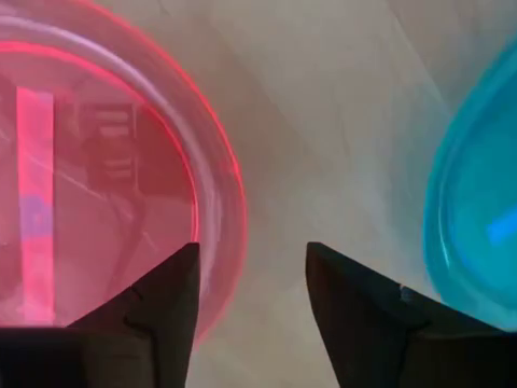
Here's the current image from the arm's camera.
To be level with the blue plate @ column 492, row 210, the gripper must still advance 1.8 centimeters.
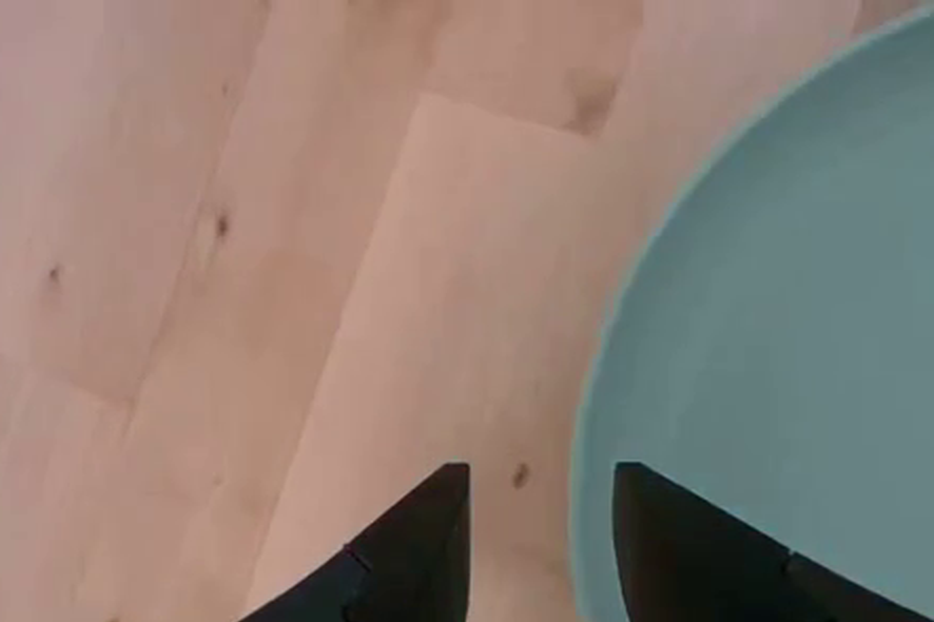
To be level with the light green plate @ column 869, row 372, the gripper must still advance 4.9 centimeters.
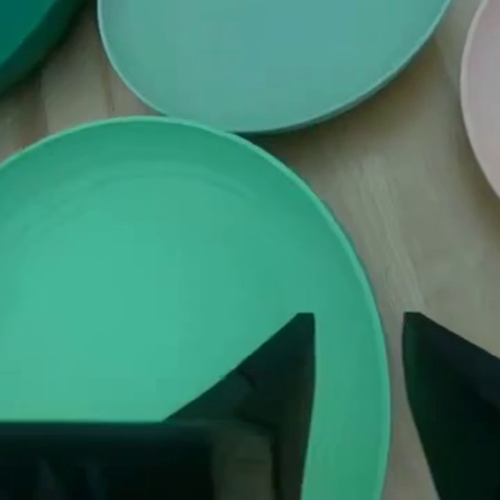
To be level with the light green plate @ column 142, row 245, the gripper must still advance 11.7 centimeters.
